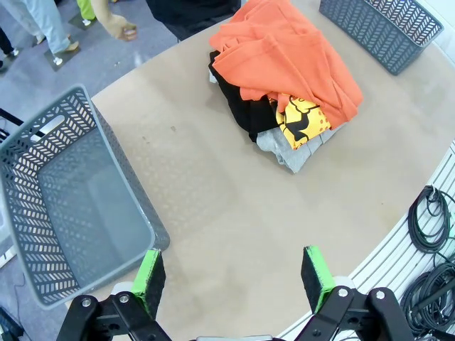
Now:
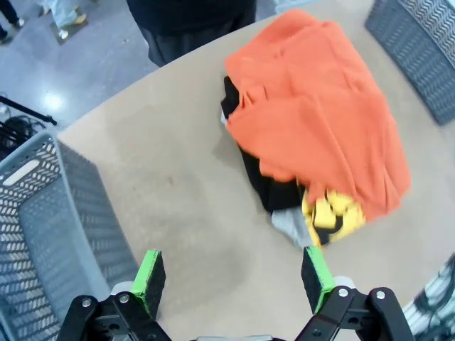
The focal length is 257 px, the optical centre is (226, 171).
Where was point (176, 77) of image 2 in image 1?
[173, 58]
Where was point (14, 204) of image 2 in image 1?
[34, 168]
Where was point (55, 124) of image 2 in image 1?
hidden
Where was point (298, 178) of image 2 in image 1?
[270, 97]
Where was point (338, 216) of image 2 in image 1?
[303, 115]
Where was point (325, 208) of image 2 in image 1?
[292, 109]
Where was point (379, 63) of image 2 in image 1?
[333, 35]
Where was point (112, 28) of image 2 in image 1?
[104, 53]
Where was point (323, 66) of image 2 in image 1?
[276, 22]
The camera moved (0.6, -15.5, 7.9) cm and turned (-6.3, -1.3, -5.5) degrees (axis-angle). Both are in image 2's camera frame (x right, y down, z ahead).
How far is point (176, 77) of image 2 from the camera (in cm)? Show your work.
In image 1: (173, 58)
Lens distortion: too large to triangulate
Estimated depth ≈ 42.0 cm
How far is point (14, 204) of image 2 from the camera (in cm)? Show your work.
In image 1: (34, 168)
Lens distortion: too large to triangulate
Estimated depth ≈ 35.8 cm
